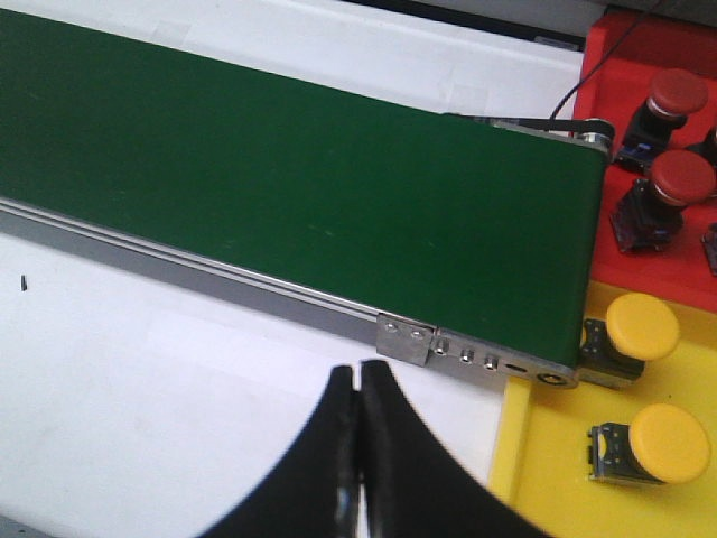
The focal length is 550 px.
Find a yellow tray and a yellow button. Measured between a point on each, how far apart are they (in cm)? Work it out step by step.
Yellow tray: at (541, 470), depth ≈ 33.8 cm
Yellow button: at (668, 439), depth ≈ 27.2 cm
Difference across the image ≈ 5.6 cm
Depth difference = 33.8 − 27.2 = 6.6 cm
Straight-line distance = √(difference across the image² + depth difference²) = √(5.6² + 6.6²) = 8.7 cm
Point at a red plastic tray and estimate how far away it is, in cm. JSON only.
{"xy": [676, 274], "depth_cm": 39.4}
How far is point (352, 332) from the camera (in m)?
0.382
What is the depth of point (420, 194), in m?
0.348
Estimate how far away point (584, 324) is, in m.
0.340
